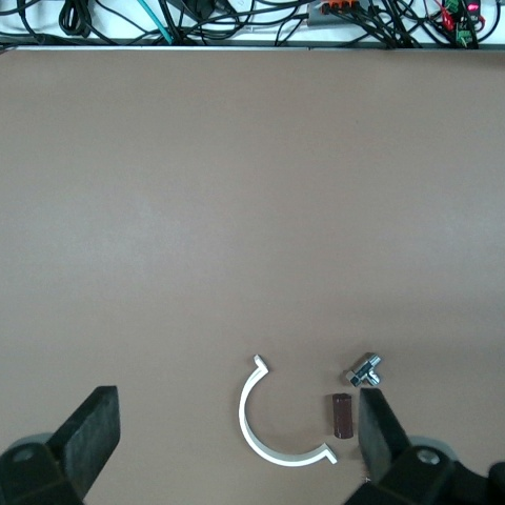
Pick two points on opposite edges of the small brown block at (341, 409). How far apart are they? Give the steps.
True size: about 6.7 cm
Opposite edges: (341, 393), (343, 438)
Apparent size = sqrt((343 - 341)^2 + (438 - 393)^2) = 45 px
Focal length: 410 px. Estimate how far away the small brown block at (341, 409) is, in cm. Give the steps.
Depth = focal length * true size / apparent size = 410 * 6.7 / 45 = 61.0 cm
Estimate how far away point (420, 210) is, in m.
0.65
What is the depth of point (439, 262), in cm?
64.4
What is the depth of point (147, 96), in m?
0.65
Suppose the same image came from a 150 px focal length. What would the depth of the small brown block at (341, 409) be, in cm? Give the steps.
Depth = focal length * true size / apparent size = 150 * 6.7 / 45 = 22.3 cm
